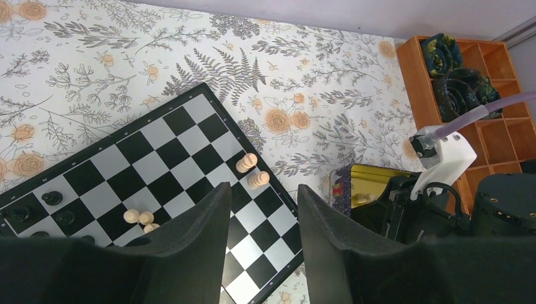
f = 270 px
Estimate how far the board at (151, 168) sits to the left or right of the gripper tips. Roughly is fine. Answer in a sentence.
Answer: The left/right gap between the gripper fingers and the board measures 14cm to the left.
Camera view: the flowery table cover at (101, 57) left or right of the gripper? Answer in a sentence.
Answer: With the gripper as reference, the flowery table cover sits to the left.
Left of the end effector or right of it, where's the tan pawn at (246, 163)? Answer in a sentence.
Answer: Horizontally, the tan pawn at (246, 163) is offset from the gripper to the left.
What is the depth gap between the gripper fingertips and the flowery table cover, along the approach direction only? Roughly is fine. Answer in a sentence.
Answer: Along where the gripper points, the separation between its tips and the flowery table cover is 25cm.
What advance is still needed to bring the fingertips level with the tan pawn at (246, 163)? Roughly is fine. Answer in a sentence.
Answer: The remaining forward travel before the fingers are even with the tan pawn at (246, 163) is 12cm.
How much reach is still needed along the approach axis to get level with the board? Roughly is fine. Answer in a sentence.
Answer: The along-axis distance from the fingertips to the board works out to 12cm.
